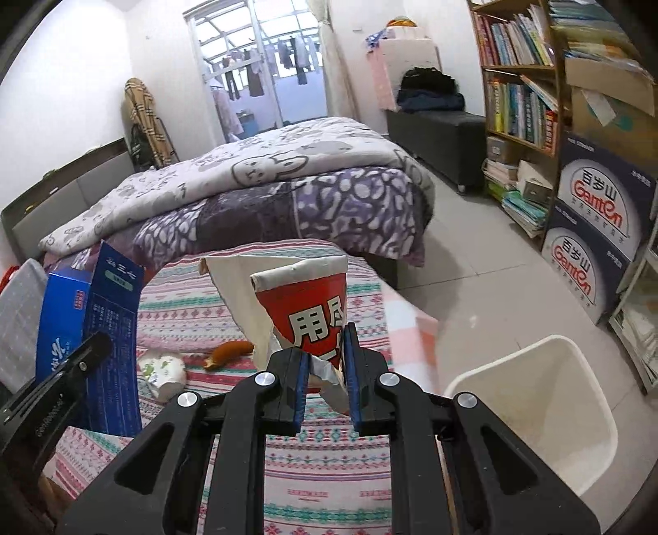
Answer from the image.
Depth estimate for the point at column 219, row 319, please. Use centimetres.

39.3 centimetres

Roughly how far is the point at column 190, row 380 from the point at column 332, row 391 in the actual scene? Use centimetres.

30.3 centimetres

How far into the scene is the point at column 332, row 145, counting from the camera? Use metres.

0.647 metres

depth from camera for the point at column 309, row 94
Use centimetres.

215.4 centimetres

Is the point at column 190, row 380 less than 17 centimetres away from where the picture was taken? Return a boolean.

False

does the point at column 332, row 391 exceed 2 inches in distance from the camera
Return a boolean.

True

